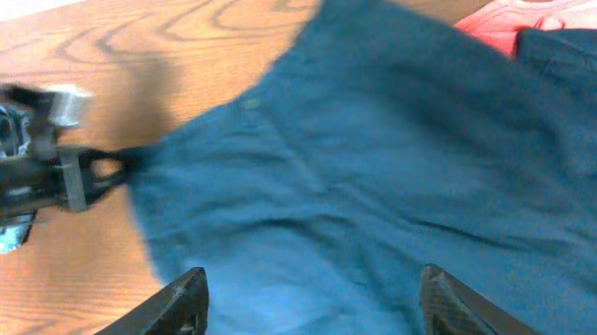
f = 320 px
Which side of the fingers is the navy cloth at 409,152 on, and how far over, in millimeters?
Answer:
113 mm right, approximately.
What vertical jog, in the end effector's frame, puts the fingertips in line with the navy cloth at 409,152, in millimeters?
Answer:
Move the gripper 61 mm down.
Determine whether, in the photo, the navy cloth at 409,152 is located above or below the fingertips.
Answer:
In the photo, the navy cloth at 409,152 is above the fingertips.
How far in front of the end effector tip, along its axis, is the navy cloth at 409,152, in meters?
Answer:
About 0.283 m.
